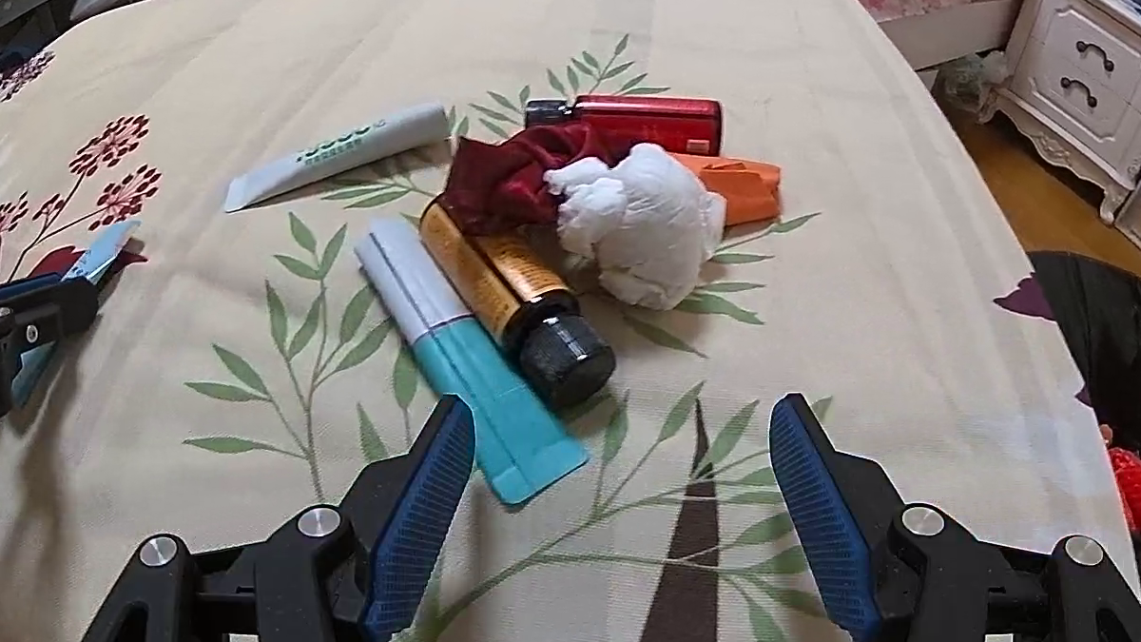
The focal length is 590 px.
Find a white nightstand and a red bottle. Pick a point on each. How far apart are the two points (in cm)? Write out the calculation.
White nightstand: at (1094, 82), depth ≈ 112.8 cm
Red bottle: at (682, 125), depth ≈ 20.4 cm
Gap across the image ≈ 129.8 cm
Depth gap = 112.8 − 20.4 = 92.4 cm
Distance = √(gap across the image² + depth gap²) = √(129.8² + 92.4²) = 159.3 cm
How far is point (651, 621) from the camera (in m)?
0.109
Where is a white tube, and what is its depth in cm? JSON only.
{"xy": [423, 125], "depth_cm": 20.6}
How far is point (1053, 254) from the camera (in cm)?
30.7
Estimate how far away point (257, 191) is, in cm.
19.2
